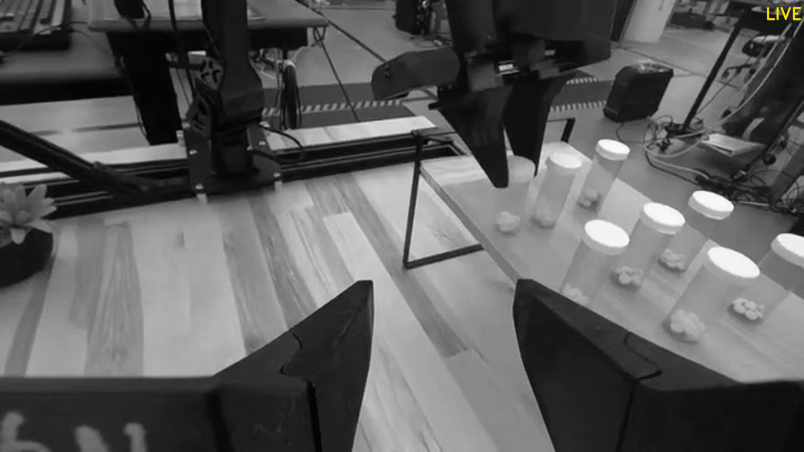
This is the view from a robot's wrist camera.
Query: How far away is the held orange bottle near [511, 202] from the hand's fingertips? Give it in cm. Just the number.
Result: 22.7
